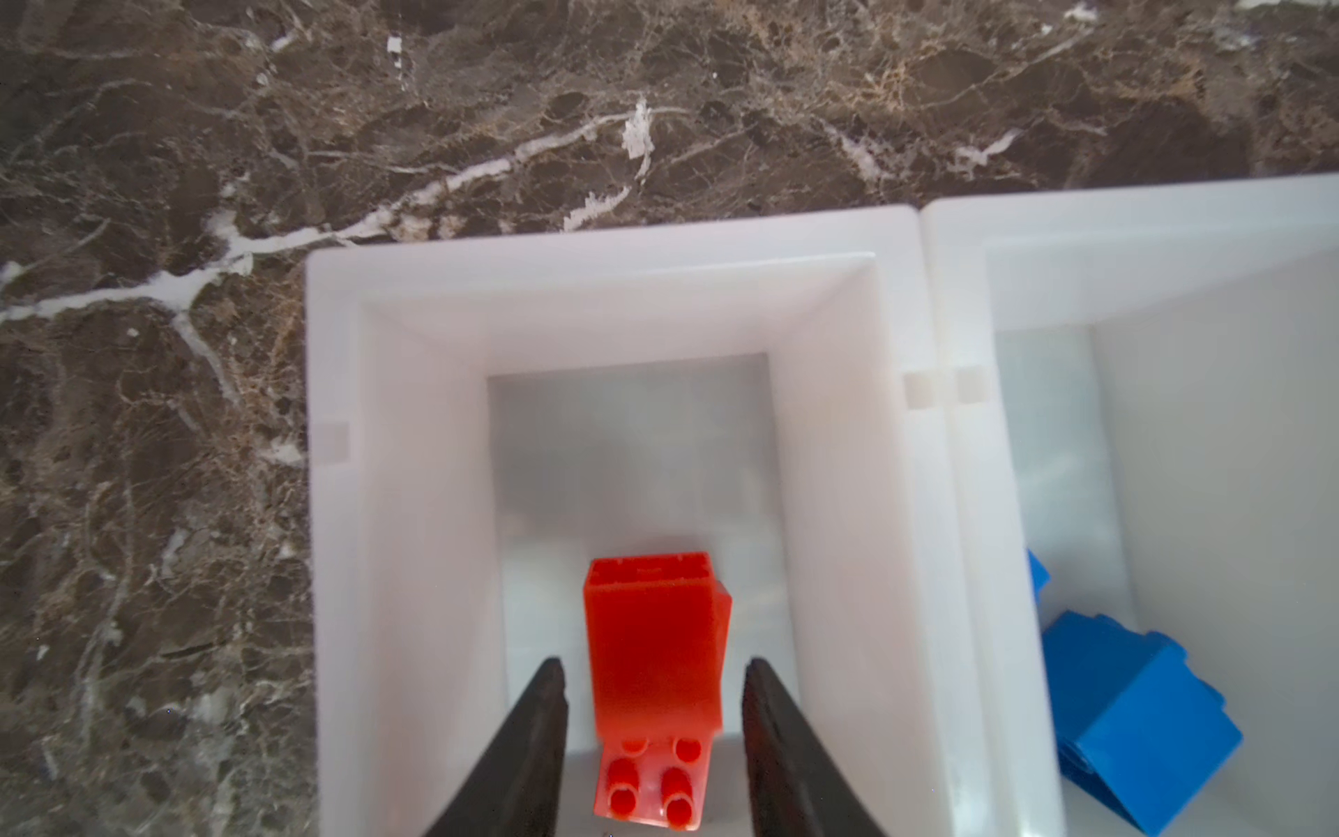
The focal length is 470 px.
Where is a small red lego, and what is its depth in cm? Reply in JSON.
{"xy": [657, 600], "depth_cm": 12.9}
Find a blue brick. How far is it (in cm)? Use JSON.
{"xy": [1146, 730], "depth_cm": 13.0}
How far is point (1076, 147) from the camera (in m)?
0.18
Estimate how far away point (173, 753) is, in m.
0.15
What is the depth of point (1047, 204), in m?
0.09
